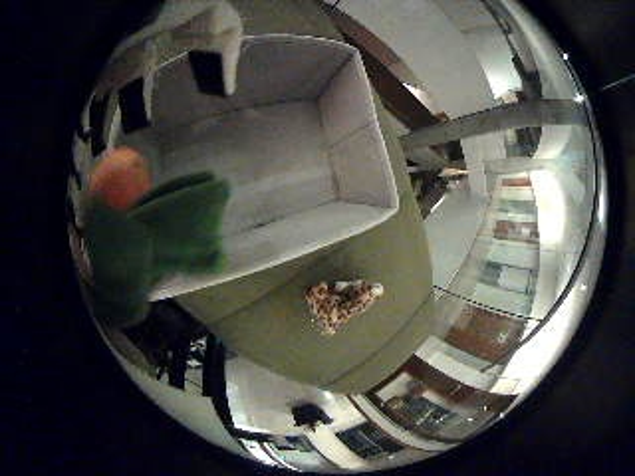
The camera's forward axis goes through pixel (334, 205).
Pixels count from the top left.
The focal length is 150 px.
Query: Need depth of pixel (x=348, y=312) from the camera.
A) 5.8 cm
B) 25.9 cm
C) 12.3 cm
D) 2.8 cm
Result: B)
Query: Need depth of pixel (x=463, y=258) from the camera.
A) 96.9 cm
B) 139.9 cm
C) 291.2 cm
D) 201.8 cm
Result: D)
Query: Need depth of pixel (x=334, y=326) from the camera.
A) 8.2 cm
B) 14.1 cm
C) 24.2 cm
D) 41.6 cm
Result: C)
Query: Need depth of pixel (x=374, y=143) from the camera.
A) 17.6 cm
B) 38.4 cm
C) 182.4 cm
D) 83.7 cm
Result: A)
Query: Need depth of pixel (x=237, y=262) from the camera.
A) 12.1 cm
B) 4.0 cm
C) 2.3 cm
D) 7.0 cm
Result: A)
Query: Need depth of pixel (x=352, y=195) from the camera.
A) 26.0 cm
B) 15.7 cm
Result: A)
